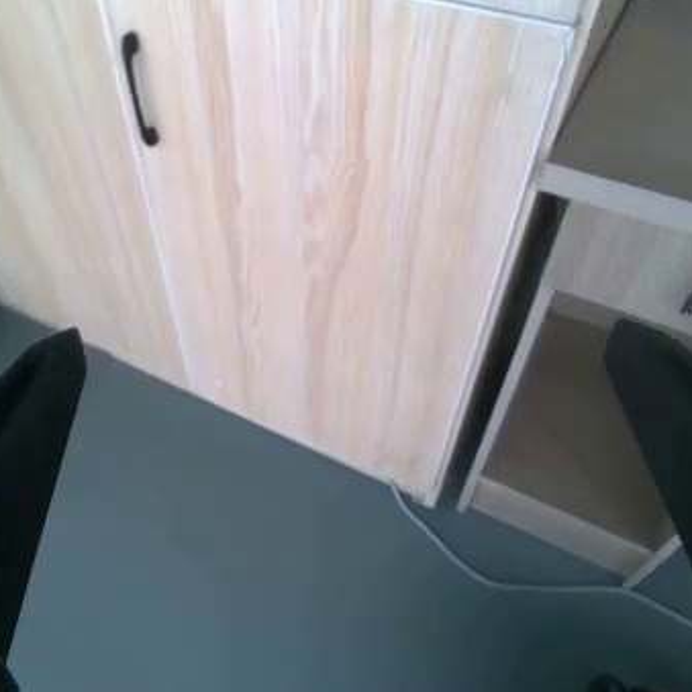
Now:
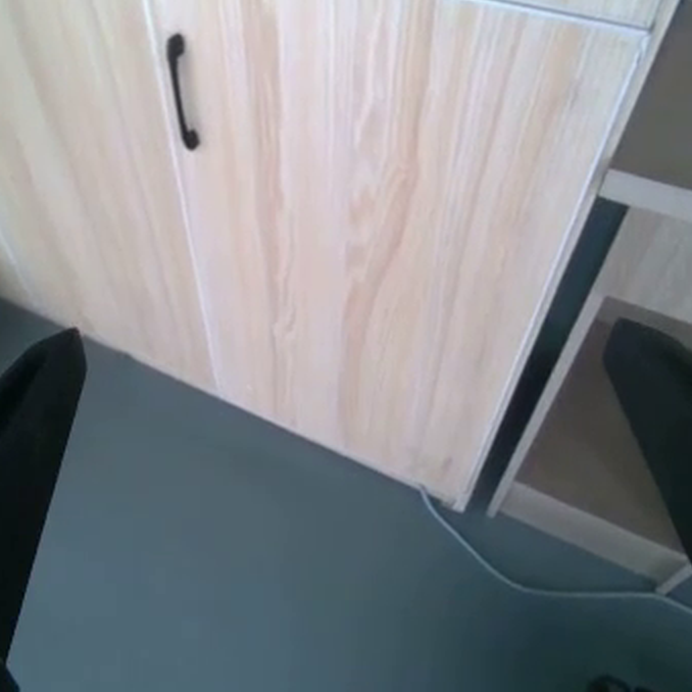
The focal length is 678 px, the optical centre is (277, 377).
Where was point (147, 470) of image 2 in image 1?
[122, 466]
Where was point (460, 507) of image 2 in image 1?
[430, 502]
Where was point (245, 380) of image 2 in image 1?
[217, 376]
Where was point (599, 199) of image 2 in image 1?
[539, 192]
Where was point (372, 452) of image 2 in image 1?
[341, 447]
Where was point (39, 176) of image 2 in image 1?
[10, 174]
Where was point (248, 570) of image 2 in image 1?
[218, 564]
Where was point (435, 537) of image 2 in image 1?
[407, 534]
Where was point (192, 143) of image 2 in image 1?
[152, 141]
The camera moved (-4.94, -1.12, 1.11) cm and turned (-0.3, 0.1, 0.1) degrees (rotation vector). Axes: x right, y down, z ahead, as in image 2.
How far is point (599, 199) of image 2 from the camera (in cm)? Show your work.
Match in image 1: (539, 192)
Lens distortion: small
Without the rotation = (539, 192) rotated by (0.3, -0.1, -0.1) degrees = (538, 188)
Shift in x = 538 - 599 = -61 px
Pixels from centre = 538 - 277 = 261 px
Depth = (focal length * move right - pixels from centre * move ahead) / shift = (678 * (-4.94) - 261 * 1.11) / (-61) = (-3349.32 - 289.71) / (-61) = -3639.03 / (-61) = 59.7 cm
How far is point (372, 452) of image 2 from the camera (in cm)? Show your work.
Match in image 1: (341, 447)
Lens distortion: small
Without the rotation = (341, 447) rotated by (0.3, -0.1, -0.1) degrees = (340, 443)
Shift in x = 340 - 372 = -32 px
Pixels from centre = 340 - 277 = 63 px
Depth = (focal length * move right - pixels from centre * move ahead) / shift = (678 * (-4.94) - 63 * 1.11) / (-32) = (-3349.32 - 69.93) / (-32) = -3419.25 / (-32) = 106.9 cm
